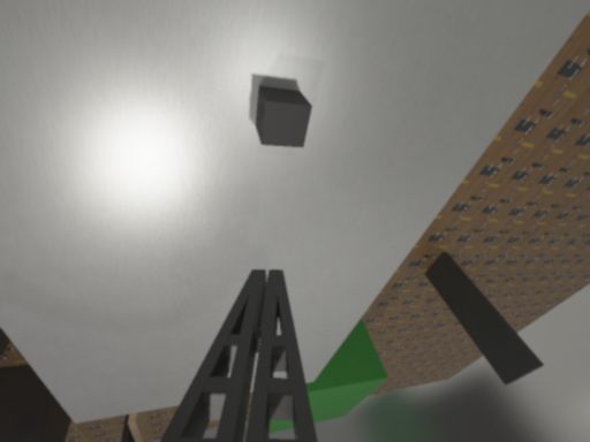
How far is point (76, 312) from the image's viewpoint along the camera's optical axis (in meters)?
0.485

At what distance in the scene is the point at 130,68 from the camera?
0.890 ft

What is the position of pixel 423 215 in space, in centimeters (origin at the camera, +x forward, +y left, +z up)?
(53.5, -25.3, 1.0)

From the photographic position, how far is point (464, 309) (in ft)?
6.072

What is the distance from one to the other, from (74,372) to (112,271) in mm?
370

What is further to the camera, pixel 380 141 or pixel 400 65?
pixel 380 141

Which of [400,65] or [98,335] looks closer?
[400,65]

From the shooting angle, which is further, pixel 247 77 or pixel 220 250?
pixel 220 250

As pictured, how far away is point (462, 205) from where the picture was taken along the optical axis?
172.8 centimetres

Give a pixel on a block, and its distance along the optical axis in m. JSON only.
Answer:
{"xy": [282, 116], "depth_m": 0.286}

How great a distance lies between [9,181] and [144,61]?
0.217m

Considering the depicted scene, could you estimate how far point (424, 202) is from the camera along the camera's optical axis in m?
0.509

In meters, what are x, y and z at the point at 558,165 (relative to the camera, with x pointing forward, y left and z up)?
(1.686, -1.631, 0.346)

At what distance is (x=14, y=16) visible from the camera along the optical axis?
229mm

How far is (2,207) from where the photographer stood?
33.2 cm

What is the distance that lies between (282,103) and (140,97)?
154 millimetres

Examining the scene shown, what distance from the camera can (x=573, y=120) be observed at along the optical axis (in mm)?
1464

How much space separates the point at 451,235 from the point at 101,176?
2084mm
